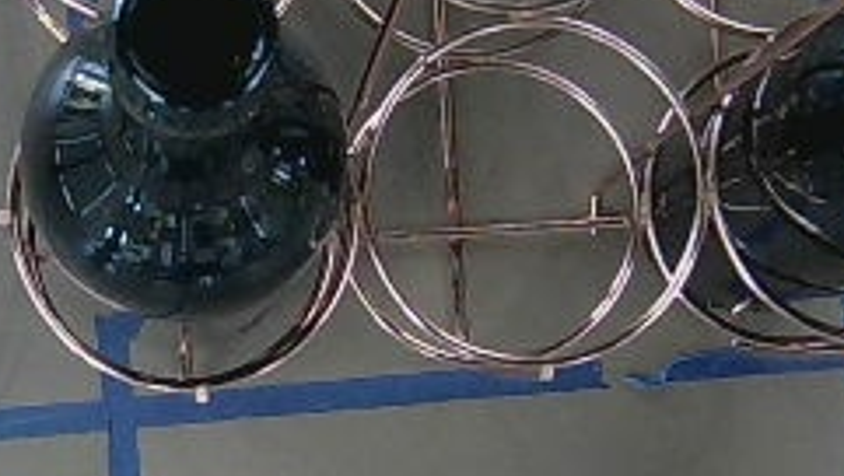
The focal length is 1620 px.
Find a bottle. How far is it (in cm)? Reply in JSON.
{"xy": [180, 131], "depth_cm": 25.8}
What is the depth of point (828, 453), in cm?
51.8
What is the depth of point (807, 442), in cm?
51.8
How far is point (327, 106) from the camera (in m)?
0.35
